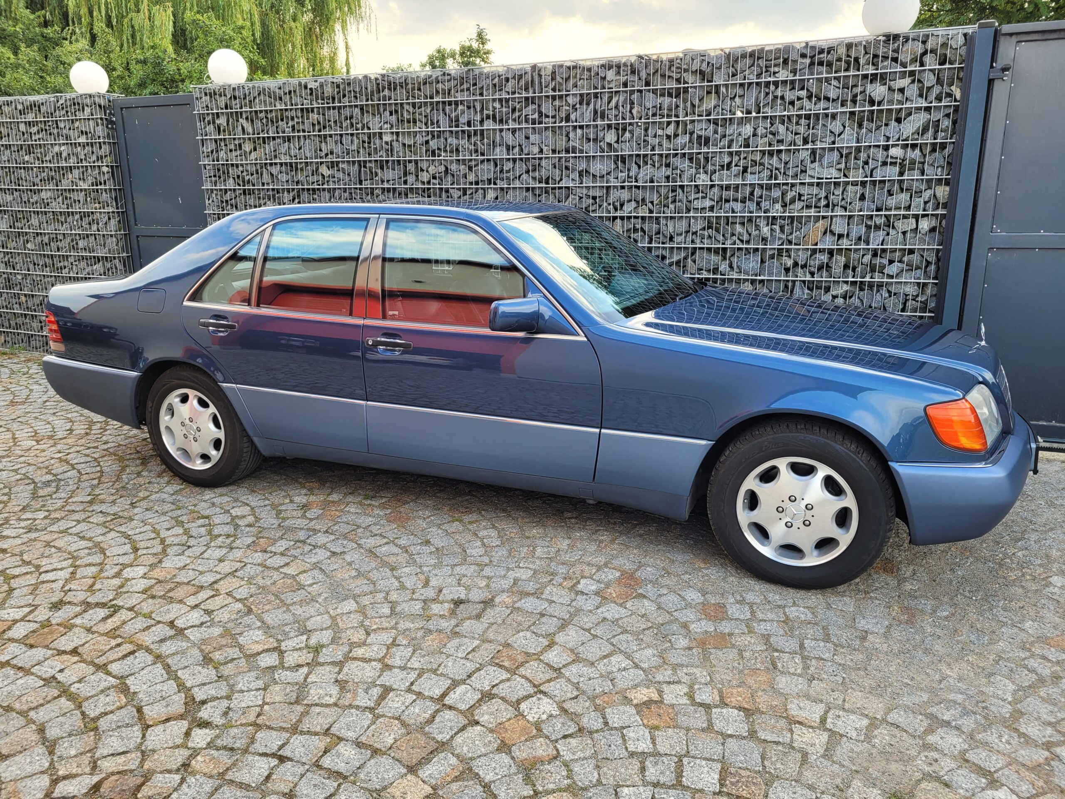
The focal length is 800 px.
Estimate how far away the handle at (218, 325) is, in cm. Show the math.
Endpoints: (198, 323), (237, 326)
Real span ≈ 19.2 cm
Span in pixels = √((237 − 198)² + (326 − 323)²) = 39 px
Depth = focal length × real span / span in pixels = 800 × 19.2 / 39 = 393.8 cm
